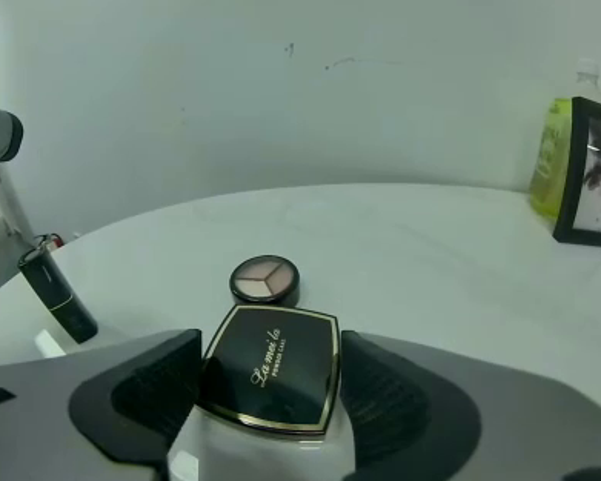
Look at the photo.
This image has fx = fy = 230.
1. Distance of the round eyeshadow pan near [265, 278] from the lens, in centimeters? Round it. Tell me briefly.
About 16 cm.
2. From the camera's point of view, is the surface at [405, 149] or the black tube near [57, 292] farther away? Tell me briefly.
The surface at [405, 149] is the more distant one.
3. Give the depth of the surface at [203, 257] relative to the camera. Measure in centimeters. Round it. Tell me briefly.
22 cm or so.
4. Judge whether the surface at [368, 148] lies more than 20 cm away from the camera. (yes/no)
yes
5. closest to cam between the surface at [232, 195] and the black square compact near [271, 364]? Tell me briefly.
The black square compact near [271, 364] is nearer.
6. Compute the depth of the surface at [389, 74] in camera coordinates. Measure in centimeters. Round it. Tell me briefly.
Maybe 29 cm.
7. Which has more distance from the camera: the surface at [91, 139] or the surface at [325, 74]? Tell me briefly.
The surface at [91, 139] is further.
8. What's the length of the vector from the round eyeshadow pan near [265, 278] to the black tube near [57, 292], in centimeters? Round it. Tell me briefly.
It comes to 14 cm.
